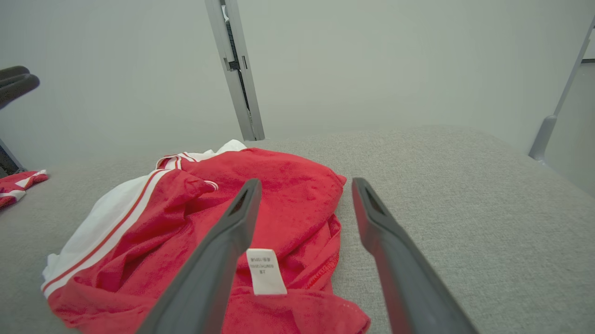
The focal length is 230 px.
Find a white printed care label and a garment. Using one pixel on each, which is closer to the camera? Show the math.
White printed care label: pixel (267, 283), depth ≈ 15.5 cm
Garment: pixel (147, 224), depth ≈ 22.2 cm
Compare the depths: 15.5 < 22.2
Answer: white printed care label
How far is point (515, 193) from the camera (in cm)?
25.8
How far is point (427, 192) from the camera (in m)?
0.271
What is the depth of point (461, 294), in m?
0.174
